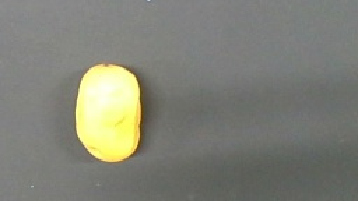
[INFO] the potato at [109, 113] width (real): 2.4 inches.
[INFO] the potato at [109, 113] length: 3.5 inches.
